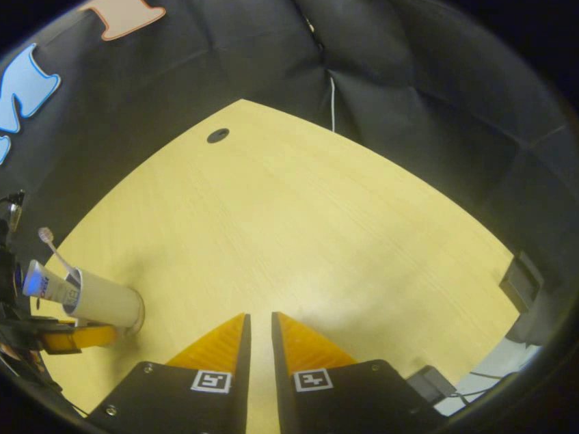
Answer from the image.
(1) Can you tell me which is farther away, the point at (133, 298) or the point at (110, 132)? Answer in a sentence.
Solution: Out of the point at (133, 298) and the point at (110, 132), the one further from the camera is the point at (110, 132).
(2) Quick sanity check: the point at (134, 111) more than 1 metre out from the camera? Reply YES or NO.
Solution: NO
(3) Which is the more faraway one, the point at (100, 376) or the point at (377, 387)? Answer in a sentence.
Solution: In terms of distance to the camera, between the point at (100, 376) and the point at (377, 387) the larger belongs to the point at (100, 376).
